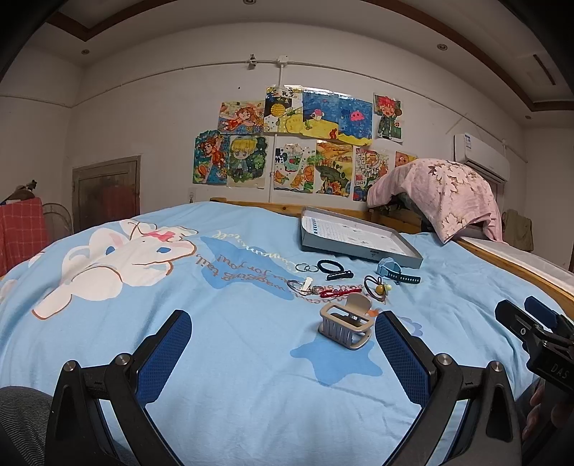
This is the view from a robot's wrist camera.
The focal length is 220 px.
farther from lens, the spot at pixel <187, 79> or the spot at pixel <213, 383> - The spot at pixel <187, 79>
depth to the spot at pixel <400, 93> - 47.6 inches
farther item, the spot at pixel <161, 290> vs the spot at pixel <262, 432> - The spot at pixel <161, 290>
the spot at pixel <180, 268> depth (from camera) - 11.0 inches
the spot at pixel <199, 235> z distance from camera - 16.4 inches
